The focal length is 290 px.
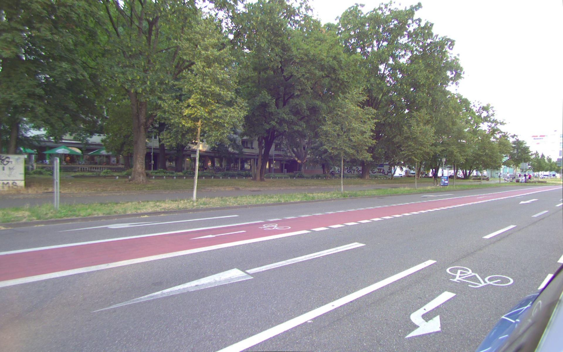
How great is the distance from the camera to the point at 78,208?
942cm

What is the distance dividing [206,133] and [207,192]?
5.43 meters

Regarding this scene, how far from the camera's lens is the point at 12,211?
8682 mm

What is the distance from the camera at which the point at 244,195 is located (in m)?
15.4

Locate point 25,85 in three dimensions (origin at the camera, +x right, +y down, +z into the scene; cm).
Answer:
(-878, -292, 1012)

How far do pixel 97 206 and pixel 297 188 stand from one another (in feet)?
43.3

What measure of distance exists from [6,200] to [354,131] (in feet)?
56.0

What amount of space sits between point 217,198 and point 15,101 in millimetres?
8046

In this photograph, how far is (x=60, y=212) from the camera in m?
8.81

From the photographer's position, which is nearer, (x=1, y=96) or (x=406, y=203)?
(x=1, y=96)

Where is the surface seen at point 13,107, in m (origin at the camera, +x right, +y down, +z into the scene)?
(-10.74, -2.54, 11.84)

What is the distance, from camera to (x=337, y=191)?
19.3m

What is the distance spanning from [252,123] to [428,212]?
11.5 metres

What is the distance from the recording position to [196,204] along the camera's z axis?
11.4m

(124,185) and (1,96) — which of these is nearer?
(1,96)

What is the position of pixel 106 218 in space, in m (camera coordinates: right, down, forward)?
(-5.29, 1.38, 9.00)

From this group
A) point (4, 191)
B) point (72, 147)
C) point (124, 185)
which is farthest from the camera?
point (72, 147)

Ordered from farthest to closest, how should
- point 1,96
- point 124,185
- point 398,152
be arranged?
1. point 398,152
2. point 124,185
3. point 1,96

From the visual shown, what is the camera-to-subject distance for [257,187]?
19760 millimetres

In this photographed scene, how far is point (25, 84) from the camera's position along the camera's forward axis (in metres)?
10.2

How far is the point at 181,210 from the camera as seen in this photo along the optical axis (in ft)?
34.6

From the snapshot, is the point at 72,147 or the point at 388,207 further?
the point at 72,147

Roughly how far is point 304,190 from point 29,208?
14.5 meters
